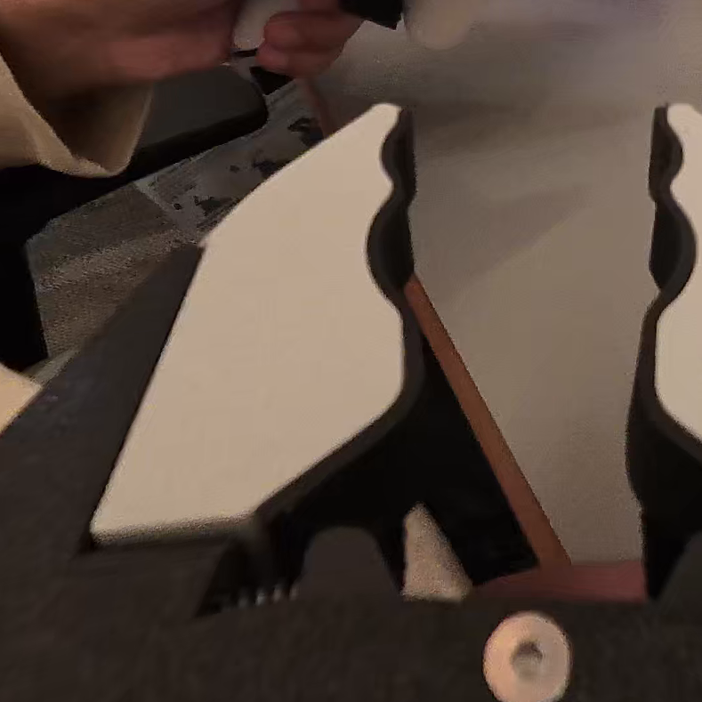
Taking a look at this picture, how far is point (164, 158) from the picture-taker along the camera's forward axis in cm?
38.9

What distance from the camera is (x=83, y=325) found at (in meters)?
1.345

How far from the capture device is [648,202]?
0.243 m

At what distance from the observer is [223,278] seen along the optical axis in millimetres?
94

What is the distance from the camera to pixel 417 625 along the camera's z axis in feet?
0.191

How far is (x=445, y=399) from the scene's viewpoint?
232 millimetres

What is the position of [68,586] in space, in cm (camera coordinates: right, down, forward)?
(-2.0, 1.7, 7.1)

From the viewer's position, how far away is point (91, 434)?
0.266 ft

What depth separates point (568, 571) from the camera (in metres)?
0.177

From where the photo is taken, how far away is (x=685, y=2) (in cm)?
33.6
